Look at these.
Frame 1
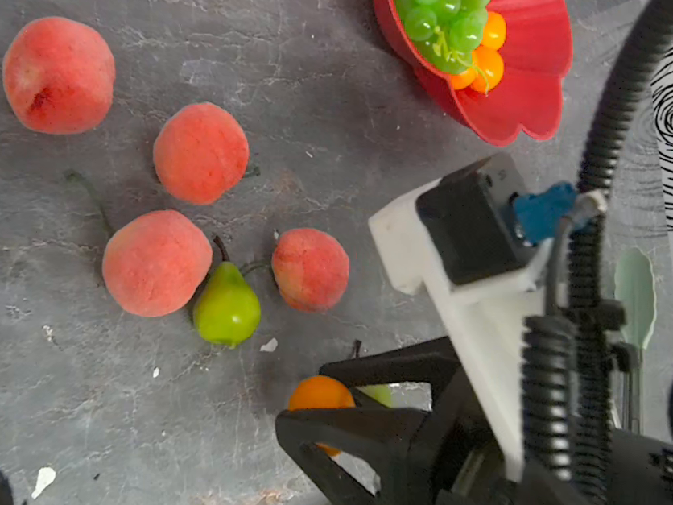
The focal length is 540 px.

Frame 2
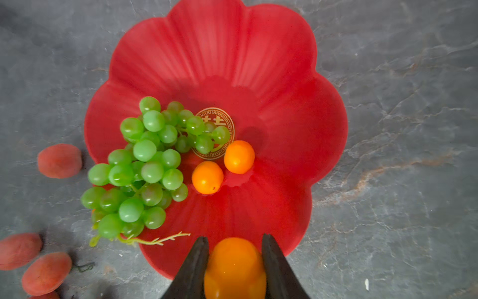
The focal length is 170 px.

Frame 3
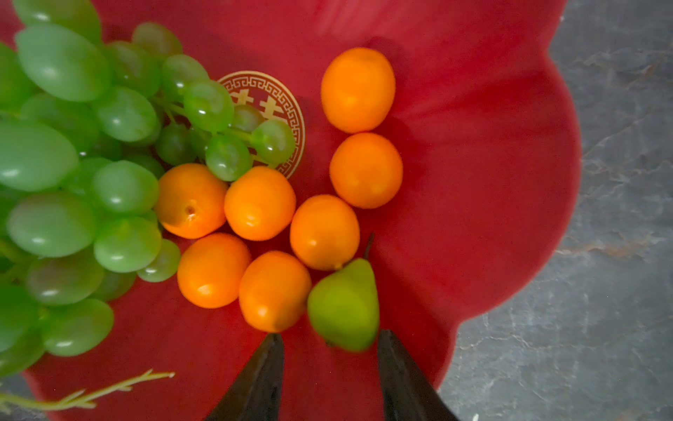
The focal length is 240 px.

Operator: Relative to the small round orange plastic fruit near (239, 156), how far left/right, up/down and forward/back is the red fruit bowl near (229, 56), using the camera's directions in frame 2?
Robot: 0.010 metres left, 0.106 metres up, 0.029 metres forward
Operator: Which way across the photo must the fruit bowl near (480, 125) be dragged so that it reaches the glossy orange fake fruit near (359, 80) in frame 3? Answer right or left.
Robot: left
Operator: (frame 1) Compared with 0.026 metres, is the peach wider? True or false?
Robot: true
